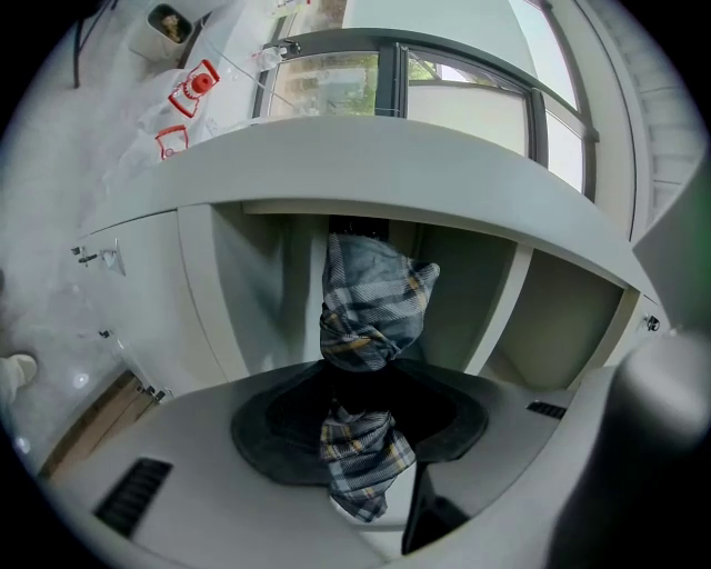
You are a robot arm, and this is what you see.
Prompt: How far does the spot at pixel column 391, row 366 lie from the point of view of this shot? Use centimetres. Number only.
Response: 8.4

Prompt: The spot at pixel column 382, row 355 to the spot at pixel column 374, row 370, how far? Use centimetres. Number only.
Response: 1.0

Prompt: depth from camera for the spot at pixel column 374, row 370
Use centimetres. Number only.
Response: 8.2

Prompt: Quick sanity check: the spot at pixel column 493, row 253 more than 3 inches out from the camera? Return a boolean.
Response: True

